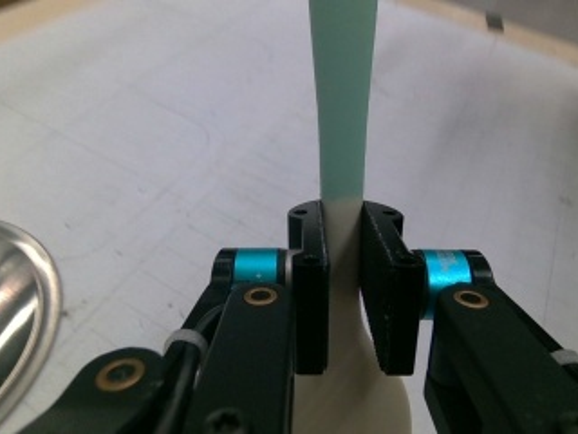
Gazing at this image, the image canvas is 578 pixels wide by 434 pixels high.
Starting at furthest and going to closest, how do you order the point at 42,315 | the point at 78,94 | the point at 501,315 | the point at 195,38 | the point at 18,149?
1. the point at 195,38
2. the point at 78,94
3. the point at 18,149
4. the point at 42,315
5. the point at 501,315

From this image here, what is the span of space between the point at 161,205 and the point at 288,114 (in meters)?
0.14

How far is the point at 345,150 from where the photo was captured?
0.09 metres

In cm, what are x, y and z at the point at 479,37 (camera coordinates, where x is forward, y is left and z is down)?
(47.4, -23.7, -22.3)

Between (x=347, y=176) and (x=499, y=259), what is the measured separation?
0.677ft

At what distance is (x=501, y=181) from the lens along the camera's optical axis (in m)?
0.30

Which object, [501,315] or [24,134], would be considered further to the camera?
[24,134]

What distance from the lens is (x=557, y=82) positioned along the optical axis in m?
0.42

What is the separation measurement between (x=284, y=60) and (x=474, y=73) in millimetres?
206

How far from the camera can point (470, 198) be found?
28.5 cm

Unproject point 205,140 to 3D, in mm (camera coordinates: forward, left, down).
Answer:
(297, 63, -58)

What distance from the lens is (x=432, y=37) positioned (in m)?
0.46

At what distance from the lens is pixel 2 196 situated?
0.801ft

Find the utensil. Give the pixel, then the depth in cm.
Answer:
[342,109], 8.7 cm

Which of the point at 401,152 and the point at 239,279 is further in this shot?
the point at 401,152

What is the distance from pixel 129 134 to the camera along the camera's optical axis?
29.2 cm

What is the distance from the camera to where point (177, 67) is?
0.36 m

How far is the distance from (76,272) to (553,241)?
1.000 ft
